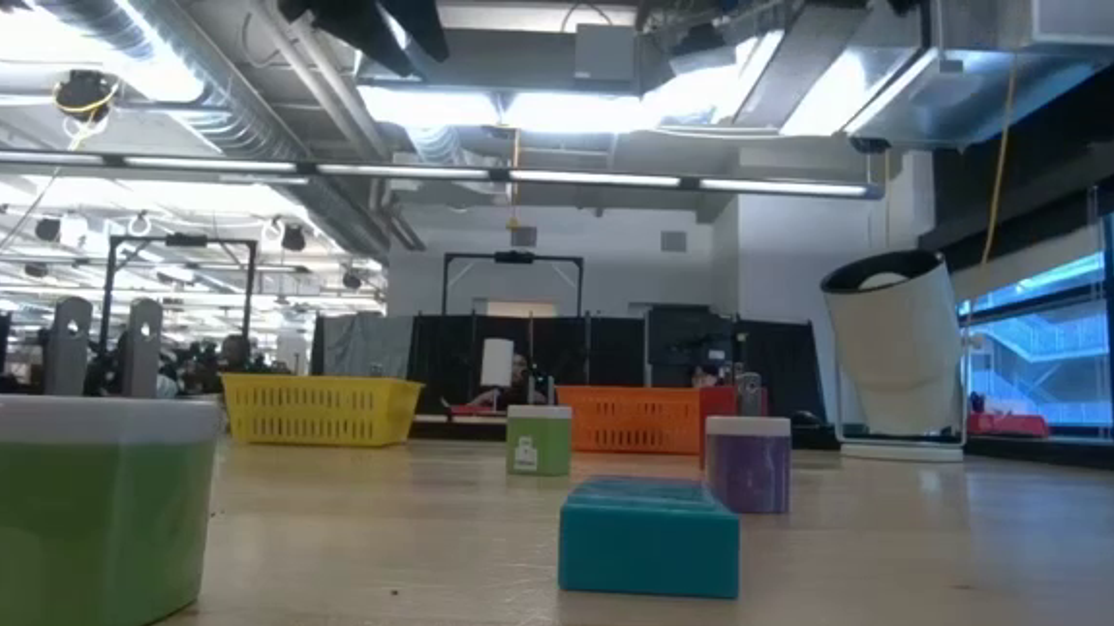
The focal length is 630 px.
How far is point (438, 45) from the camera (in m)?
0.482
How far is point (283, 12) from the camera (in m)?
0.504
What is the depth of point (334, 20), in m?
0.487
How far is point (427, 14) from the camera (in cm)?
46.5
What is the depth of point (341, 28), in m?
0.491
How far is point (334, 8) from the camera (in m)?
0.487
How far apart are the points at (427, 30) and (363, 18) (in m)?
0.071
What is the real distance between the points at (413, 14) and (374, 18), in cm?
7.3
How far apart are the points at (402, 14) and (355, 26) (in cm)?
7.2
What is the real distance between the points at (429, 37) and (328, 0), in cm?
8.9
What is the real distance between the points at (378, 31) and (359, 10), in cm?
2.0
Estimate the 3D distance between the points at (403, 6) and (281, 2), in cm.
12.3
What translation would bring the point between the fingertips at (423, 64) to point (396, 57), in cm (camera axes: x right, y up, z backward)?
-2.4, 1.0, -0.9
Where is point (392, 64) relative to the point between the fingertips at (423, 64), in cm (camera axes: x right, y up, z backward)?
-2.7, 0.3, -0.7
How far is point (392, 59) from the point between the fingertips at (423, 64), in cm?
2.9
